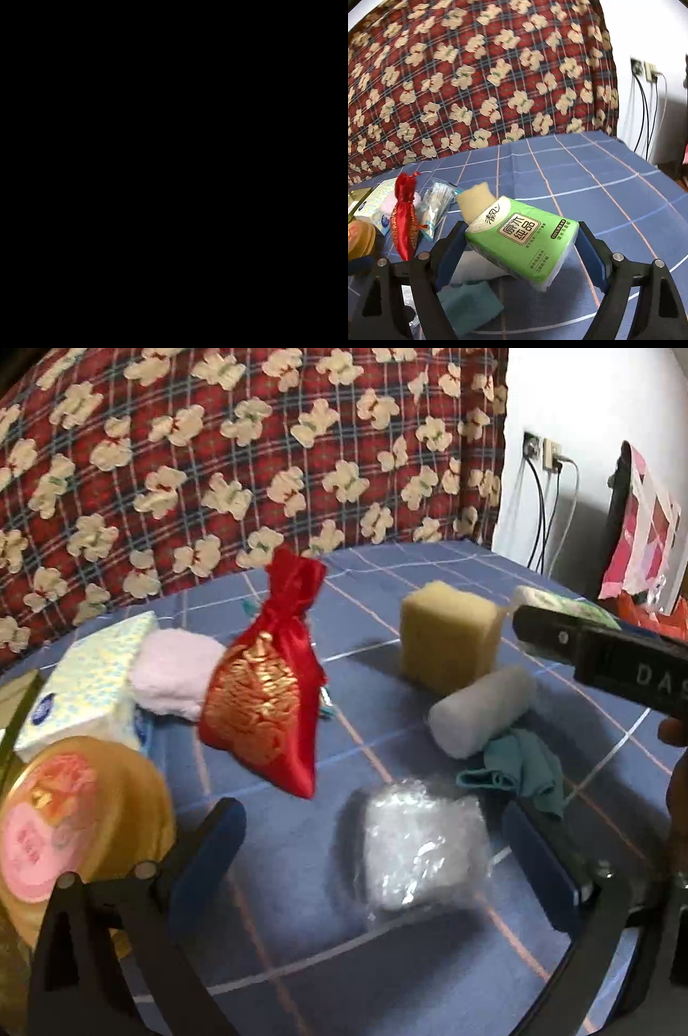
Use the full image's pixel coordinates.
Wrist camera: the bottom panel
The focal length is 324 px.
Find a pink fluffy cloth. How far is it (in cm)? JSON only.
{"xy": [174, 674], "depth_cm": 16.3}
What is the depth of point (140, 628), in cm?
18.5
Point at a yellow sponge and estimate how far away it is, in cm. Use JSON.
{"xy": [447, 637], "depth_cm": 18.6}
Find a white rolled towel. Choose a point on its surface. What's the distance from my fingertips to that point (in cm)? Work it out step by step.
Where the fingertips would meet: pixel (372, 794), depth ≈ 13.1 cm
White rolled towel: pixel (481, 713), depth ≈ 16.3 cm
Forward = object depth − fingertip depth = 16.3 − 13.1 = 3.2 cm
Right of the fingertips ≈ 5.7 cm
Down from the fingertips ≈ -3.3 cm
Straight-line distance = √(forward² + right² + down²) = √(3.2² + 5.7² + (-3.3)²) = 7.3 cm
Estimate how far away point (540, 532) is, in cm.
63.8
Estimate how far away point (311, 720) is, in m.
0.15
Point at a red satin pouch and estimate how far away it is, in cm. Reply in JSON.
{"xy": [264, 687], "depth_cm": 13.9}
